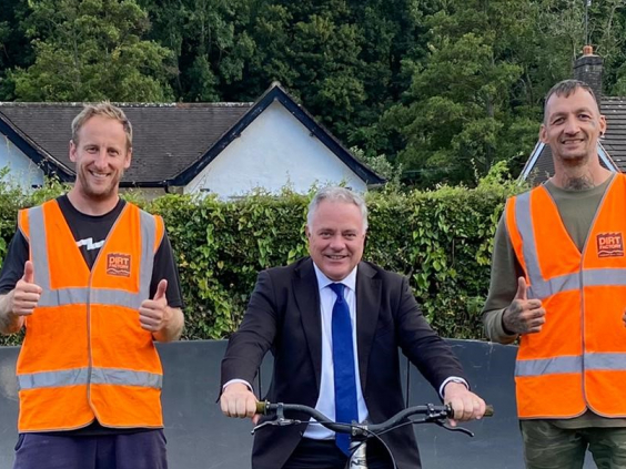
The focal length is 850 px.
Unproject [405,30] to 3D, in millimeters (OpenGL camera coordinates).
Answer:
(6429, 14165, -58561)

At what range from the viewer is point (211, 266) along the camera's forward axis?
6727 millimetres

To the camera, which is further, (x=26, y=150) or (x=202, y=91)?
(x=202, y=91)

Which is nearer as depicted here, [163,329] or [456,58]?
[163,329]

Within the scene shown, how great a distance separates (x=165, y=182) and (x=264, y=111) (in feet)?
10.8

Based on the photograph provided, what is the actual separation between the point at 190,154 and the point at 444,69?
17.2m

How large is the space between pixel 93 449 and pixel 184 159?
21630 mm

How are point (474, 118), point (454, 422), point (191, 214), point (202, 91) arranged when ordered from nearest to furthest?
1. point (454, 422)
2. point (191, 214)
3. point (474, 118)
4. point (202, 91)

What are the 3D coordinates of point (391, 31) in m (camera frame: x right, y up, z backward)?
(5.37, 13.95, -58.00)

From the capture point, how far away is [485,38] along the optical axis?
134 ft

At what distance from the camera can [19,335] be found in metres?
6.54

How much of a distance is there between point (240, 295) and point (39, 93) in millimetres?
37275

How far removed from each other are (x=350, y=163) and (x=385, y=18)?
124ft

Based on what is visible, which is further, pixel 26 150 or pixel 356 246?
pixel 26 150

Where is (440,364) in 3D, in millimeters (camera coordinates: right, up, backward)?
(427, -436, -2843)

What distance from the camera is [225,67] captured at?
54698 mm

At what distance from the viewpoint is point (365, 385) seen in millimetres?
2887

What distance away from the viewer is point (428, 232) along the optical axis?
682cm

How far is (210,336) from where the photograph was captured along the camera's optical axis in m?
6.75

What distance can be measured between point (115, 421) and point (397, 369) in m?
1.01

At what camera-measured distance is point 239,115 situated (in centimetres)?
2604

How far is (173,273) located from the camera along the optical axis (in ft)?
10.7

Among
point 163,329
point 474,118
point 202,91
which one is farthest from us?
point 202,91
